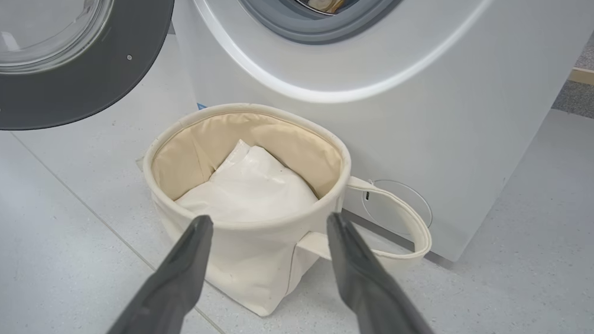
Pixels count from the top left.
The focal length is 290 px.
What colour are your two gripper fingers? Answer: Dark grey
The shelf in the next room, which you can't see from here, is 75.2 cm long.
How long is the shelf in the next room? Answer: The shelf in the next room is 75.2 cm long.
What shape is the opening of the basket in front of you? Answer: Round, like an oval
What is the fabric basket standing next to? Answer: The basket is on the floor next to the washing machine.
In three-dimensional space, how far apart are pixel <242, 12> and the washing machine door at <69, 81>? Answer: roughly 0.292 m
